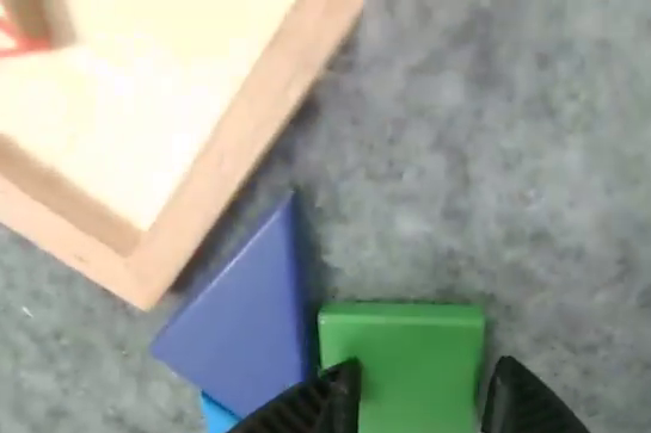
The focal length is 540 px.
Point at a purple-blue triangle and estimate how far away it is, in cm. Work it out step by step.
Position in the image: (237, 340)
Edges: (221, 272), (309, 353)
Apparent size = √((309 - 221)² + (353 - 272)²) = 120 px
Real size ≈ 2.5 cm
Depth = focal length × real size / apparent size = 540 × 2.5 / 120 = 11.2 cm
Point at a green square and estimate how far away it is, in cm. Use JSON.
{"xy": [418, 351], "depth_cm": 11.2}
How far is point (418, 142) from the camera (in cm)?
10.1
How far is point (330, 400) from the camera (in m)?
0.105
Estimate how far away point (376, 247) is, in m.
0.110
